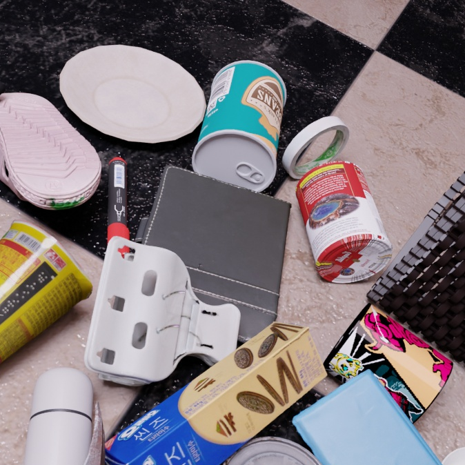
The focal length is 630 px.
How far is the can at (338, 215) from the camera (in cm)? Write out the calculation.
Opposite edges: (327, 162), (361, 281)
Physical size across the view ≈ 14.4 cm
Size in the image = sqrt((361 - 327)^2 + (281 - 162)^2) = 124 px
Depth = focal length * physical size / size in the image = 630 * 14.4 / 124 = 73.2 cm
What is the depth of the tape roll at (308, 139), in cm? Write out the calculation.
Opposite edges: (282, 165), (346, 126)
Physical size across the view ≈ 9.5 cm
Size in the image = sqrt((346 - 282)^2 + (165 - 126)^2) = 75 px
Depth = focal length * physical size / size in the image = 630 * 9.5 / 75 = 79.8 cm
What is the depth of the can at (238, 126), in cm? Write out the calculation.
Opposite edges: (262, 63), (228, 183)
Physical size across the view ≈ 15.5 cm
Size in the image = sqrt((262 - 228)^2 + (183 - 63)^2) = 125 px
Depth = focal length * physical size / size in the image = 630 * 15.5 / 125 = 78.1 cm
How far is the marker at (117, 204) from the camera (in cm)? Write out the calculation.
Opposite edges: (118, 157), (118, 236)
Physical size across the view ≈ 8.9 cm
Size in the image = 236 - 157 = 79 px
Depth = focal length * physical size / size in the image = 630 * 8.9 / 79 = 71.0 cm
